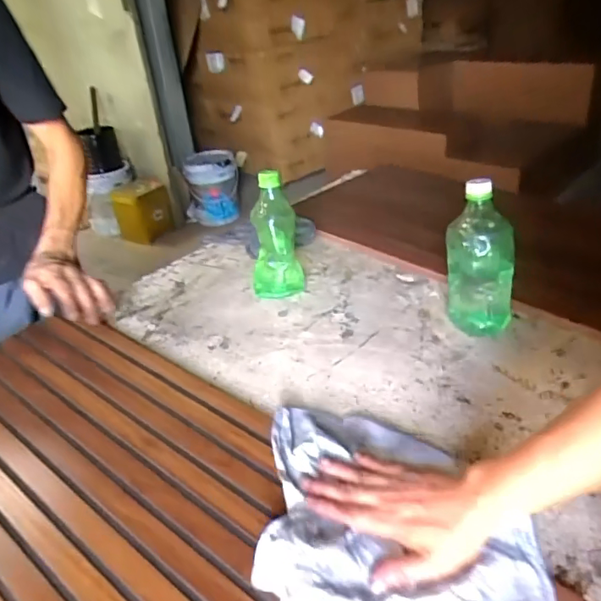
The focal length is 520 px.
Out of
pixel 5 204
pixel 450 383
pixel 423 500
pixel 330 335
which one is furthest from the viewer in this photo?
pixel 5 204

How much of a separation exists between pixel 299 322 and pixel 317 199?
0.495 meters

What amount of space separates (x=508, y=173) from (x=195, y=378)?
2.249 m

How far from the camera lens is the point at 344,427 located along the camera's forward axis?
0.589 m

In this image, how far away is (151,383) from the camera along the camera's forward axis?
0.657 metres

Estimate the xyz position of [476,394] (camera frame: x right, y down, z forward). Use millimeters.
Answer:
(210, 111, 621)

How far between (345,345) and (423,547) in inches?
12.78

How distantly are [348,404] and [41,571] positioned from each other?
35.0 centimetres

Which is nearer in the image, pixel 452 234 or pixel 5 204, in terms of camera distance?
pixel 452 234

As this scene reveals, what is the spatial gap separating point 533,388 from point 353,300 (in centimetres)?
29.5

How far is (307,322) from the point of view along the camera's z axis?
770 mm

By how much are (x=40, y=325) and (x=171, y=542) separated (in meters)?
0.456

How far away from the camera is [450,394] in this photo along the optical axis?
62.2 cm

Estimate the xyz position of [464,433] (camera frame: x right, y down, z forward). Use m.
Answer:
(0.179, 0.146, 0.571)

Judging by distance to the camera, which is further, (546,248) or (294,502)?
(546,248)

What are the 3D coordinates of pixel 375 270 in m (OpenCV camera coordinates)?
(0.127, -0.051, 0.883)

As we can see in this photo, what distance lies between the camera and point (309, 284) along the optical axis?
0.859 meters

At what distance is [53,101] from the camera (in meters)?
0.933

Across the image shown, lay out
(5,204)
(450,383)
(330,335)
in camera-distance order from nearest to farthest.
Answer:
1. (450,383)
2. (330,335)
3. (5,204)

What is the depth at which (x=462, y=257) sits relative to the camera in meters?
0.695

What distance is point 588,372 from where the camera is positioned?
0.650 m

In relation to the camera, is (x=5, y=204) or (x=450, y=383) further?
(x=5, y=204)

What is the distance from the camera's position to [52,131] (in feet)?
2.934
